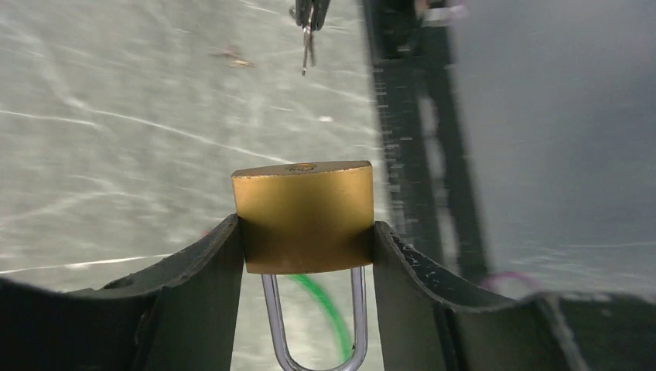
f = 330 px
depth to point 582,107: 50 cm
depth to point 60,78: 49 cm
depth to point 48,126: 48 cm
